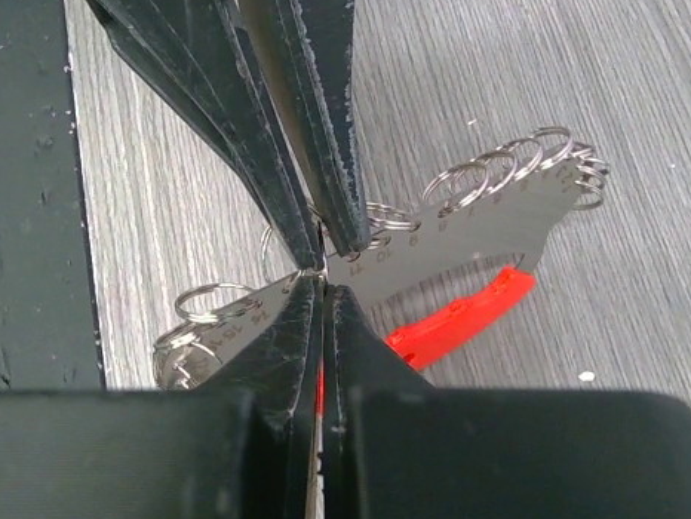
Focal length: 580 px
From this vantage point, how far off is the point at (184, 279)?
A: 0.11 metres
B: 0.05 metres
C: 0.52 metres
D: 0.24 metres

D

Which has the larger distance to the camera, the point at (304, 18) or the point at (536, 309)?
A: the point at (304, 18)
B: the point at (536, 309)

B

Does the point at (240, 335) fall at a range of less than 0.3 metres from the camera?
A: No
B: Yes

B

From this vantage point, how far off is the point at (74, 352)?
A: 0.14 metres
B: 0.24 metres

B

Camera distance of the point at (457, 71)?
A: 0.46 metres
B: 0.25 metres

B

what is distance of the point at (516, 236) to the camera
A: 0.14 metres
B: 0.09 metres
C: 0.21 metres
D: 0.31 metres

C

